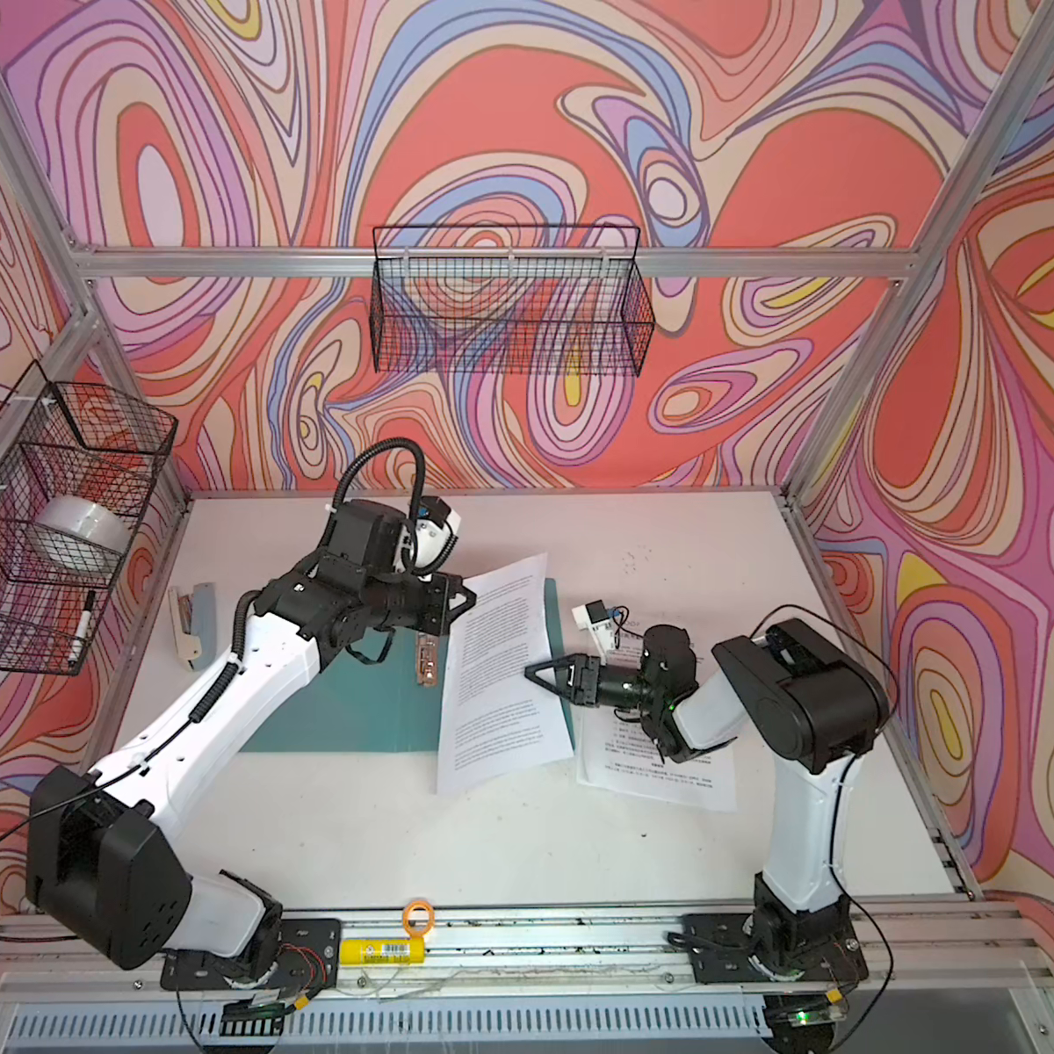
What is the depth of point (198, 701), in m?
0.475
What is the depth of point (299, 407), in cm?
113.5
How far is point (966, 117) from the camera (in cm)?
81.0
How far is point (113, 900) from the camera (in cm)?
40.5
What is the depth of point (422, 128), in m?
0.825
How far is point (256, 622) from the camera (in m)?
0.536
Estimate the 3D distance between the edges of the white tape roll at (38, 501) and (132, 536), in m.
0.118
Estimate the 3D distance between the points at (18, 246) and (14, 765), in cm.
66.2
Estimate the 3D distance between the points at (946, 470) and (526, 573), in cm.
59.6
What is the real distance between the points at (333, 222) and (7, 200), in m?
0.404
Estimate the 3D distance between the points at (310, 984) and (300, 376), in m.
0.873
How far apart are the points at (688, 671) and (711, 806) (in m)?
0.216
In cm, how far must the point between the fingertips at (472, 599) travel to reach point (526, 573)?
13.5
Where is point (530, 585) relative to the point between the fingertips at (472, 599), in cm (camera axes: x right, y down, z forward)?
8.4, -1.2, 11.4
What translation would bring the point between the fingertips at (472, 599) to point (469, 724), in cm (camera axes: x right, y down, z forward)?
-0.2, 17.1, 7.3
